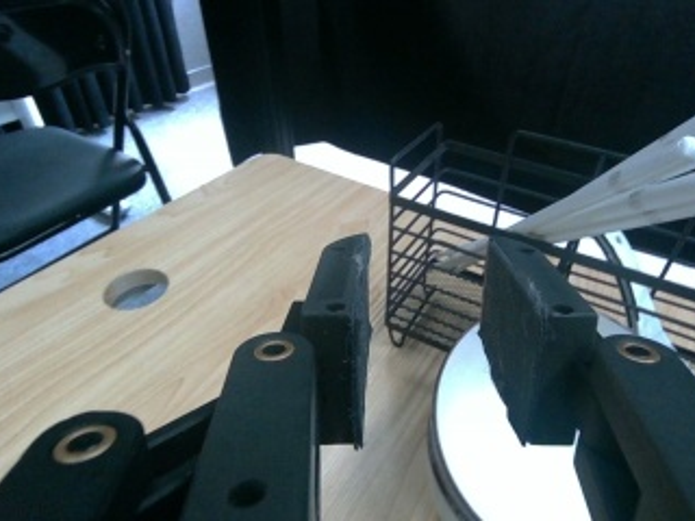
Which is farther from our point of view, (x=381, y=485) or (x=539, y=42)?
(x=539, y=42)

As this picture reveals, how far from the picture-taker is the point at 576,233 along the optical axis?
20.2 centimetres

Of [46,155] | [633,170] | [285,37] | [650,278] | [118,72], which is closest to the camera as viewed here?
[633,170]

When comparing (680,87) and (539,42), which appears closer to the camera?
(680,87)

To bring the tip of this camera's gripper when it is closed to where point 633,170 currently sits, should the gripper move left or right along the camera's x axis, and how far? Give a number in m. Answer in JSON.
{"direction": "right", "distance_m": 0.084}

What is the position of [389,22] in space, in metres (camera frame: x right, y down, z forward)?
(0.116, -0.638, 1.257)

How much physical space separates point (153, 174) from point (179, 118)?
1314mm

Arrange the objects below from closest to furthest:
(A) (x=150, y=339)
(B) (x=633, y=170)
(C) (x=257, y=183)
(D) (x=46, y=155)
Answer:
1. (B) (x=633, y=170)
2. (A) (x=150, y=339)
3. (C) (x=257, y=183)
4. (D) (x=46, y=155)

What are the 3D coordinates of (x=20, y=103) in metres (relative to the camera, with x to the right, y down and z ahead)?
(-1.032, -0.500, 1.572)

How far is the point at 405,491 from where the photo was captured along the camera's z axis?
262mm

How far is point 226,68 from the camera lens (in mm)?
1325

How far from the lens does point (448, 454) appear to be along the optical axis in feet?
0.620

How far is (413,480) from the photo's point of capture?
0.876 ft

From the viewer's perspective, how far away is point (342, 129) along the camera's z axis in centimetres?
155.3

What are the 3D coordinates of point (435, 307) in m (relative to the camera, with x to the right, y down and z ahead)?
(0.069, 0.037, 0.366)

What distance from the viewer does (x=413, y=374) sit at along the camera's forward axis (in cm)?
32.5

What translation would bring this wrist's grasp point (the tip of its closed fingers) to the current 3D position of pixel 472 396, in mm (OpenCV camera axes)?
(37, 53, 93)

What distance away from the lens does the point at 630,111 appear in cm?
100.8

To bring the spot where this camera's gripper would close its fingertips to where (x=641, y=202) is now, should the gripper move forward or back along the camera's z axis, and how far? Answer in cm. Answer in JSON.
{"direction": "forward", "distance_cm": 4.6}

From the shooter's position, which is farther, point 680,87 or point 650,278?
point 680,87

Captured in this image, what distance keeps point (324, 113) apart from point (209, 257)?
1211mm

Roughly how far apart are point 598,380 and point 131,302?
383 mm

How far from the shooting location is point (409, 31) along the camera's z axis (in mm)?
1234

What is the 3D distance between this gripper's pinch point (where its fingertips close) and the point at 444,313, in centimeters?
25.9

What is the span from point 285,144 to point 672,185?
4.736 ft

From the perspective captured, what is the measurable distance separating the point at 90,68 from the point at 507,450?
914 millimetres

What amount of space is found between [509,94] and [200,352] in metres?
1.070
